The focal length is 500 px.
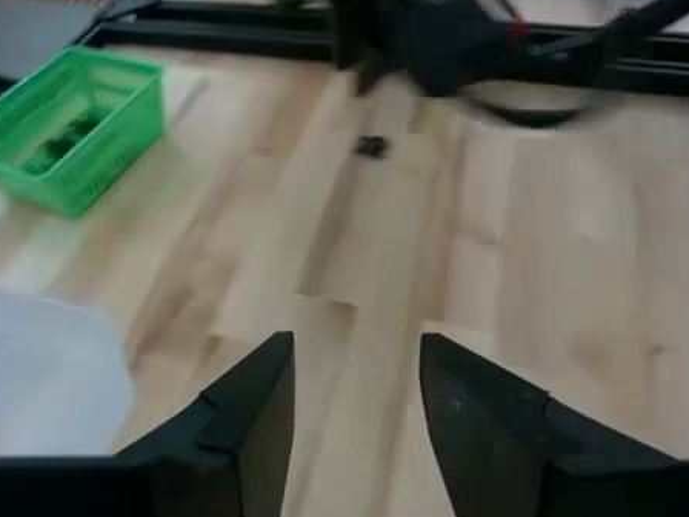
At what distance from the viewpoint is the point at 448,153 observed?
1.381 ft

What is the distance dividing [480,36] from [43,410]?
319 mm

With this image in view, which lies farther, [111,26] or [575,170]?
[111,26]

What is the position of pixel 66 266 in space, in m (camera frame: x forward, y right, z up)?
(0.355, -0.206, -0.006)

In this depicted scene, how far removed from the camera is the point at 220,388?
2.98 inches

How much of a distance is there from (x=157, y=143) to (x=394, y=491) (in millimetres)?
348

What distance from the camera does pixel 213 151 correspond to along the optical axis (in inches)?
16.95

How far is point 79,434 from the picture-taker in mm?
276

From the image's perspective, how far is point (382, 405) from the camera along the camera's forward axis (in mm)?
287

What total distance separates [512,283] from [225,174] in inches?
9.47

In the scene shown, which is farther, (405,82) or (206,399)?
(405,82)

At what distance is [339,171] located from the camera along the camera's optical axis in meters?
0.410

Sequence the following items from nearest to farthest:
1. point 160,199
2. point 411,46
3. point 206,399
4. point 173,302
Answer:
point 206,399
point 411,46
point 173,302
point 160,199

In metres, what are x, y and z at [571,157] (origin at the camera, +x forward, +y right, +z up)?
(0.412, 0.182, 0.081)

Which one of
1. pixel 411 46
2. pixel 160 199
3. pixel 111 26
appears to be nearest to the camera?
pixel 411 46

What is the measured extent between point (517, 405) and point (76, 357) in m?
0.309

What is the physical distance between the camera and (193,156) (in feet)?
1.405

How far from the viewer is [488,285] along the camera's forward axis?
338 mm

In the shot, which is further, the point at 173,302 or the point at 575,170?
the point at 575,170

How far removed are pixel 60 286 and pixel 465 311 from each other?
0.282 m

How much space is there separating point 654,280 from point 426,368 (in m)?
0.300

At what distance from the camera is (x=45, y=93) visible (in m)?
0.427

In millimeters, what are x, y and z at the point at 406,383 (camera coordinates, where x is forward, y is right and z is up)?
(295, 36, -74)
